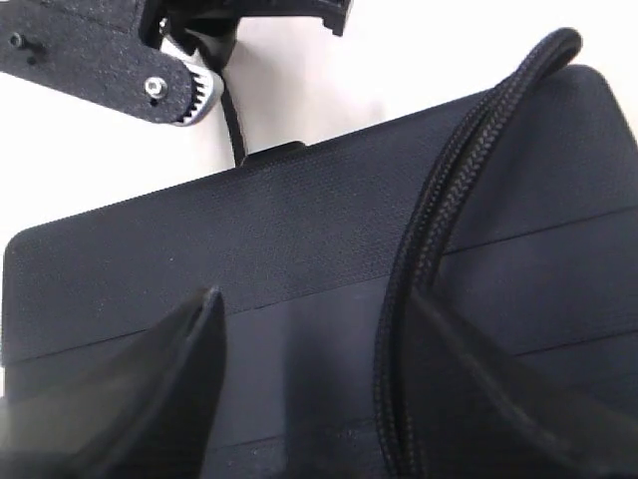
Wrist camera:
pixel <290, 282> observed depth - 7.1 in.
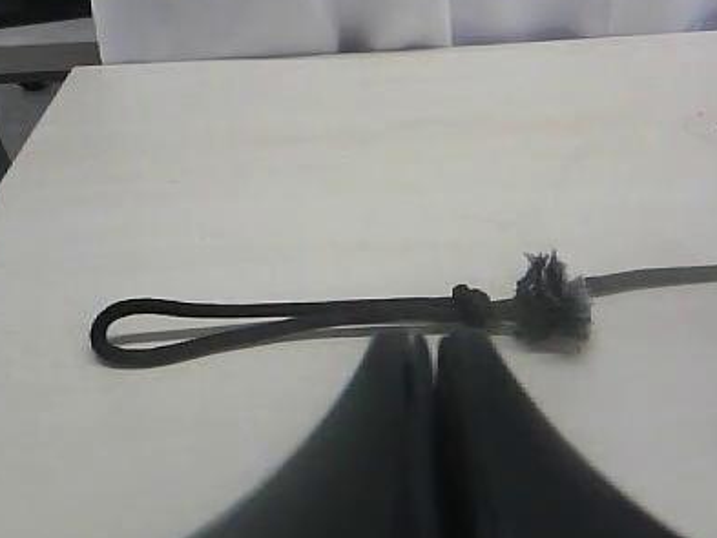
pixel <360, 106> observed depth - 23.7 in.
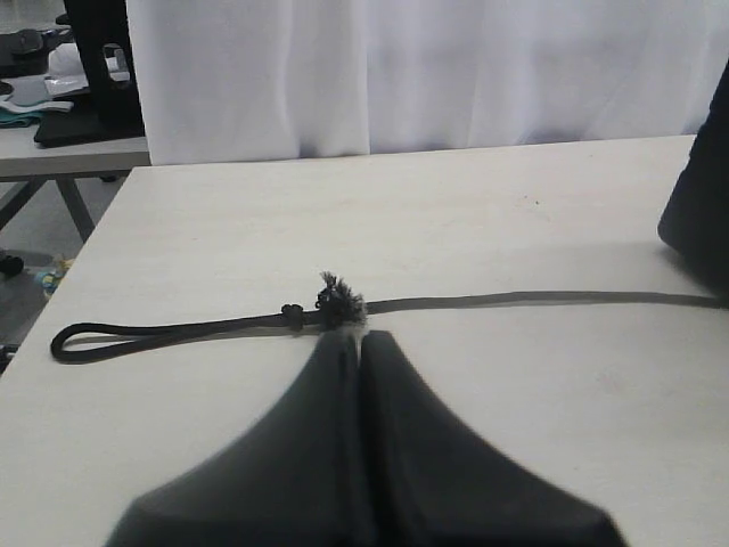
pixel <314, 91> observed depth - 25.3 in.
